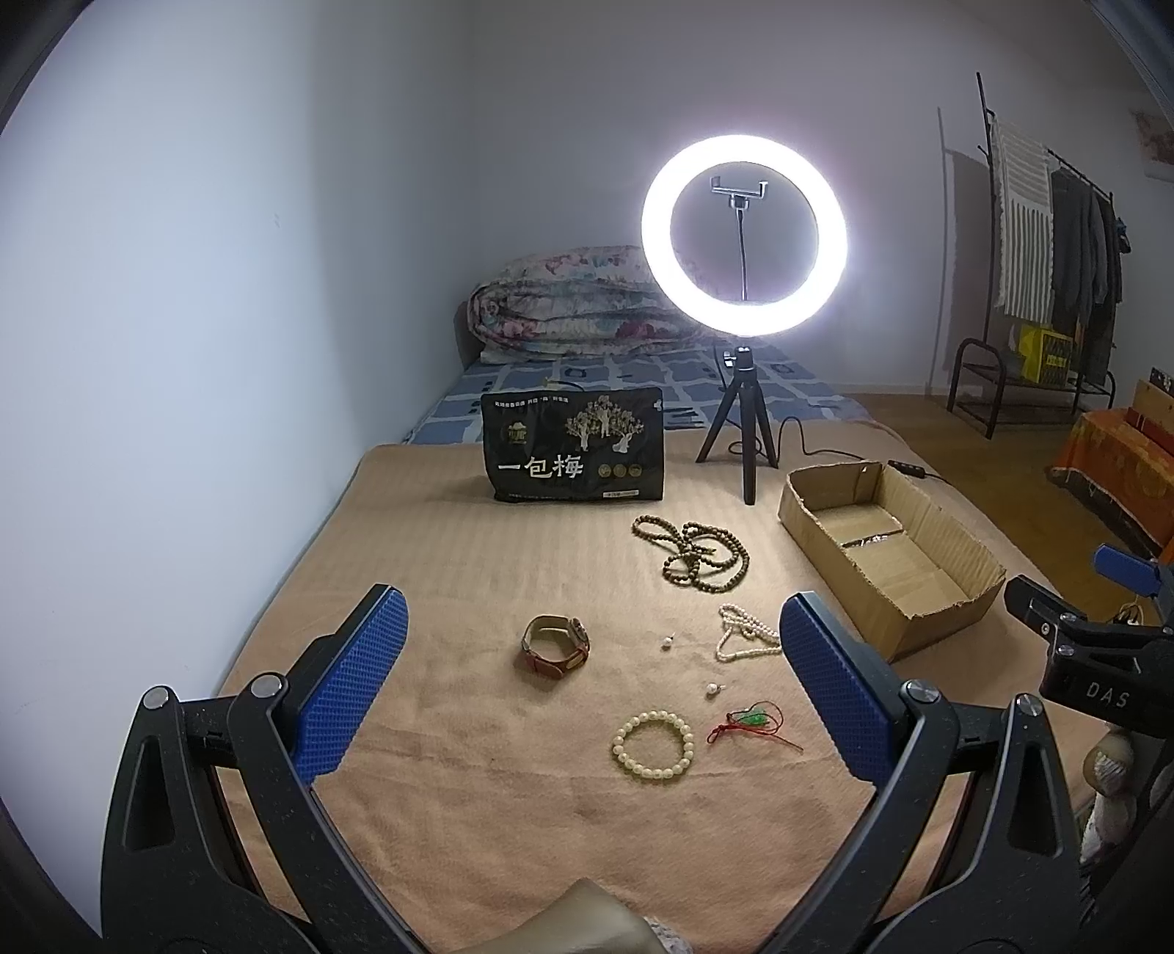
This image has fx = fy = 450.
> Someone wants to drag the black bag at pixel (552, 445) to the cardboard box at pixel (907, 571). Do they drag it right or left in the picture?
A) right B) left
A
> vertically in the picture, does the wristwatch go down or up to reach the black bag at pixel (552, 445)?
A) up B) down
A
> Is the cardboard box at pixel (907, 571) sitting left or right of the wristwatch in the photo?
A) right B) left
A
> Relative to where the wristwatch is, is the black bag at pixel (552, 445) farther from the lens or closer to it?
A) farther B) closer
A
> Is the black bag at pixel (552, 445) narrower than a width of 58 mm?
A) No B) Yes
A
